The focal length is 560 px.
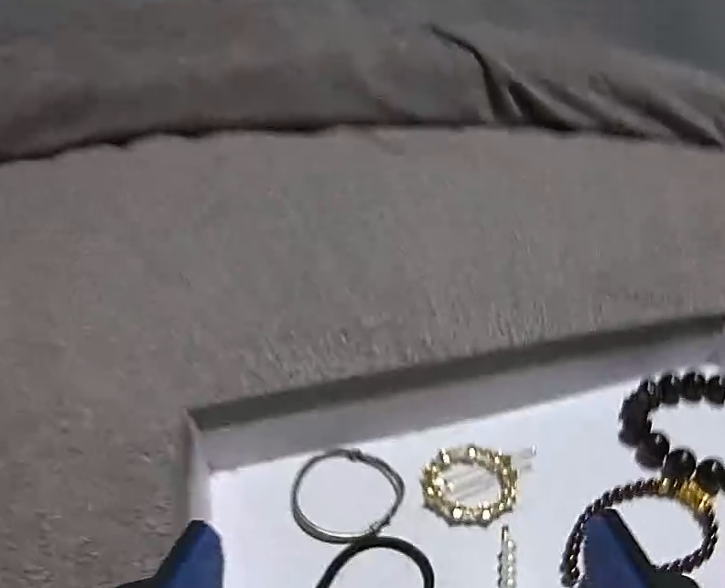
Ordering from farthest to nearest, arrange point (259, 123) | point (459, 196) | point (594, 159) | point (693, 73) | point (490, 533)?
point (693, 73)
point (259, 123)
point (594, 159)
point (459, 196)
point (490, 533)

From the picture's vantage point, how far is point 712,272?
1.253 feet

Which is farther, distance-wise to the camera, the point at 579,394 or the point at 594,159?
the point at 594,159

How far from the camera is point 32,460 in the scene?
0.230 metres

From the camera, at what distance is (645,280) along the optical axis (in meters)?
0.368

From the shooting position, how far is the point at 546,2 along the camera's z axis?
209.3 cm

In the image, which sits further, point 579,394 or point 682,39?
point 682,39

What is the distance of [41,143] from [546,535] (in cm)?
74.0

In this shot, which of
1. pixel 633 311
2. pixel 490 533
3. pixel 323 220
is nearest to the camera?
pixel 490 533

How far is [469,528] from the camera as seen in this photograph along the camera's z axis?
203 millimetres

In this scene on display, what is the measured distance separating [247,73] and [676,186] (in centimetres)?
52.5

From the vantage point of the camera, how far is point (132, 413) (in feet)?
0.852

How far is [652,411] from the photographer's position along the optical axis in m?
0.250

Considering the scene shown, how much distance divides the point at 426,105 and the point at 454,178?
19.3 centimetres

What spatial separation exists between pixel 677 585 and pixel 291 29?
896mm

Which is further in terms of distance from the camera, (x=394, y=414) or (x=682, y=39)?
(x=682, y=39)

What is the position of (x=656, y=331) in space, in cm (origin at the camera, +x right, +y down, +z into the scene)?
(15.2, 1.6, 26.4)

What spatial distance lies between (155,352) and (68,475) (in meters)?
0.094

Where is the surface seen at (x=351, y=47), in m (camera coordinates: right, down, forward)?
(-0.020, -0.330, 0.702)

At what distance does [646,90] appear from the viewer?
0.700 metres

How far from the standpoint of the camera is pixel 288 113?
666mm

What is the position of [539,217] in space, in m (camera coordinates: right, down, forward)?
(0.148, -0.068, 0.460)

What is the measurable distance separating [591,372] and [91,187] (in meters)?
0.506
